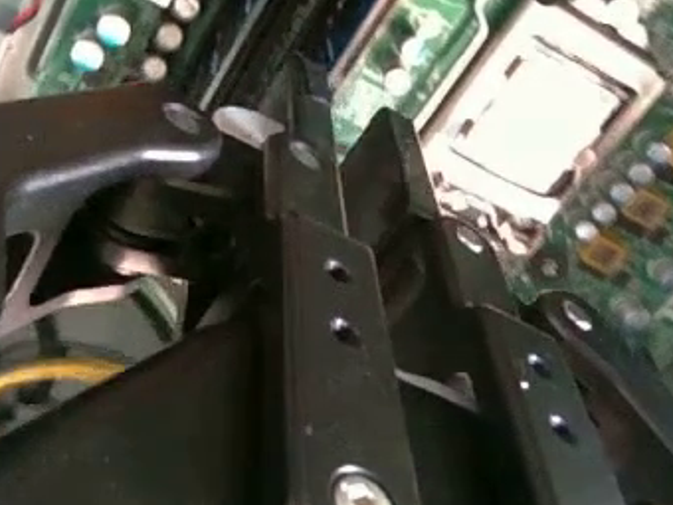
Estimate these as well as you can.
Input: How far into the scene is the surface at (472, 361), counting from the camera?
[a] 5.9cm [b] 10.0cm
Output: b
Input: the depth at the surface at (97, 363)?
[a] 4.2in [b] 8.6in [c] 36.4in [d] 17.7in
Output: b
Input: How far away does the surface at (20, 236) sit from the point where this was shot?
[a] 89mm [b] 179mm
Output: a
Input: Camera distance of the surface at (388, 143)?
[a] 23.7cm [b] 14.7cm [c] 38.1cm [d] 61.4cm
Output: b
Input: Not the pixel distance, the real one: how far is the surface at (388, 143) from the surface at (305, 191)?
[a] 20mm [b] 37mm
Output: b
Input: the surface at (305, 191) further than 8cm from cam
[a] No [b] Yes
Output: b
